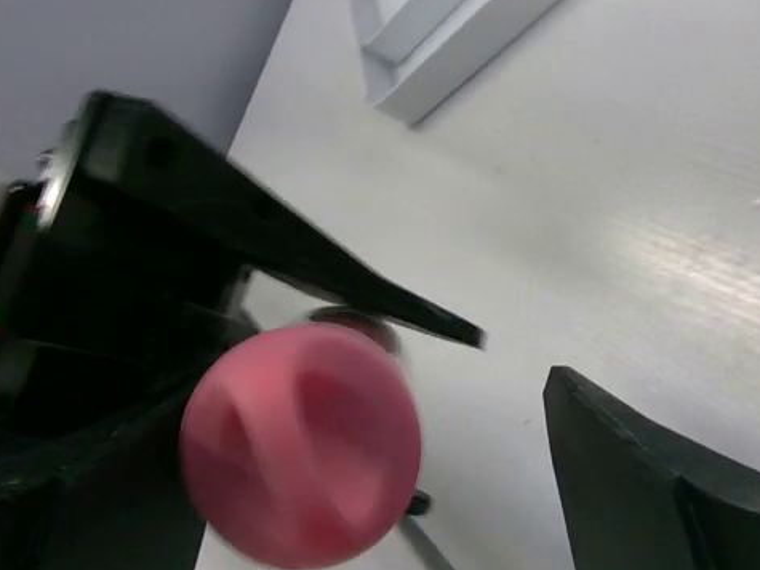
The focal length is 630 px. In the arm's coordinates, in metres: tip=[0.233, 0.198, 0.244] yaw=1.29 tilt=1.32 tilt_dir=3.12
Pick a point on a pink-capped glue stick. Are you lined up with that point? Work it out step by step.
Pink-capped glue stick: pixel (300, 442)
Spot straight below the gripper: (736, 452)
Gap right in the picture ≈ 0.019 m (measured in the arm's xy plane; from this camera angle, the point appears left of the landing spot)
Gap up in the picture ≈ -0.019 m
Picture right, in the arm's axes = (cos(yaw), sin(yaw)) = (cos(1.29), sin(1.29)) = (0.277, 0.961)
Picture up, in the arm's axes = (-sin(yaw), cos(yaw)) = (-0.961, 0.277)
Move = gap right · picture right + gap up · picture up = 0.019 · (0.277, 0.961) + (-0.019) · (-0.961, 0.277) = (0.024, 0.013) m
New position = tip + move = (0.233, 0.198) + (0.024, 0.013) = (0.257, 0.211) m
Distance to move = √(0.024² + 0.013²) = 0.027 m
Lined up (within 0.02 m)? 0.027 ≥ 0.02, so no
